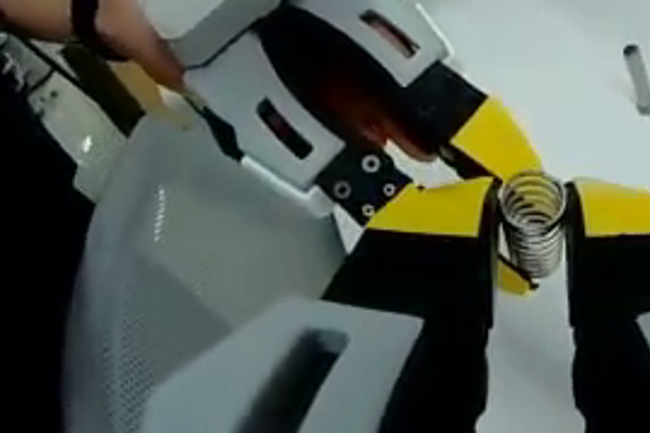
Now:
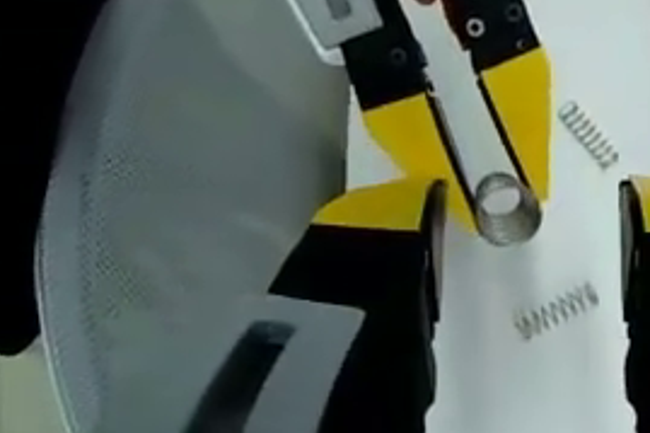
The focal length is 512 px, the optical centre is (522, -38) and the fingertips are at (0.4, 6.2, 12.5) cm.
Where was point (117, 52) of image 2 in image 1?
[101, 325]
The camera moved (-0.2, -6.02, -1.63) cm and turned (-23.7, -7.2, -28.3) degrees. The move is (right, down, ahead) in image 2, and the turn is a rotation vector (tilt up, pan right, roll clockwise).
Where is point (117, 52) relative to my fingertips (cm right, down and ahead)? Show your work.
Match in image 1: (101, 325)
Lens distortion: too large to triangulate
Estimated depth ≈ 23.0 cm
Right of the camera ≈ -24.0 cm
Down from the camera ≈ 5.3 cm
From the fingertips = (right, down, depth) - fingertips = (-24.0, 5.3, 23.0) - (0.4, 6.2, 12.5) = (-24.4, -0.9, 10.5) cm
Between the fingers? no
